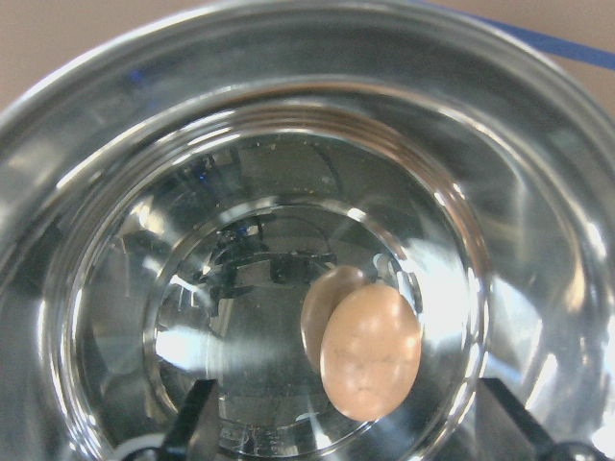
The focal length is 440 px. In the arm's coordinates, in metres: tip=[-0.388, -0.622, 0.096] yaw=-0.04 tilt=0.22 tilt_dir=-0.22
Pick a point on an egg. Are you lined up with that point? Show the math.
Egg: at (370, 348)
Going straight down, the gripper lands at: (321, 352)
Offset right in the picture: about 0.019 m
Offset up in the picture: about 0.004 m
Picture right, in the arm's axes = (cos(yaw), sin(yaw)) = (cos(-0.04), sin(-0.04)) = (0.999, -0.040)
Picture up, in the arm's axes = (-sin(yaw), cos(yaw)) = (0.040, 0.999)
Move = offset right * picture right + offset up * picture up = 0.019 * (0.999, -0.040) + 0.004 * (0.040, 0.999) = (0.019, 0.003) m
Target = tip + move = (-0.388, -0.622) + (0.019, 0.003) = (-0.369, -0.619) m
Distance to move = sqrt(0.019^2 + 0.003^2) = 0.019 m
Lined up (within 0.02 m)? 0.019 < 0.02, so yes
